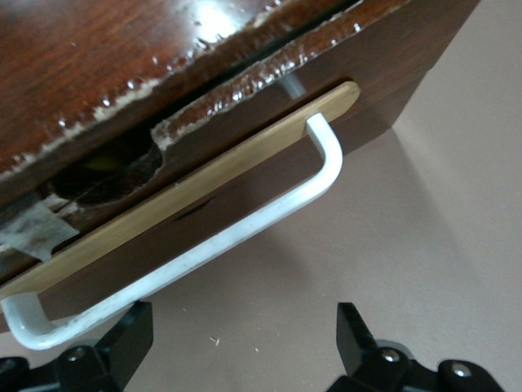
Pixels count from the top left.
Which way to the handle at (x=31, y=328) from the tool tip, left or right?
left
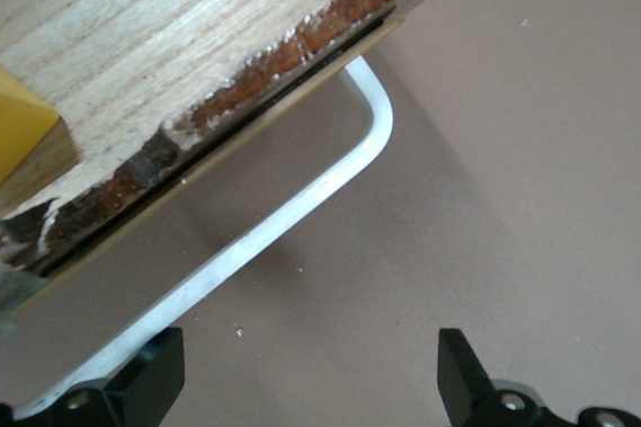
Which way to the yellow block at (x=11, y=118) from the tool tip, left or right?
left
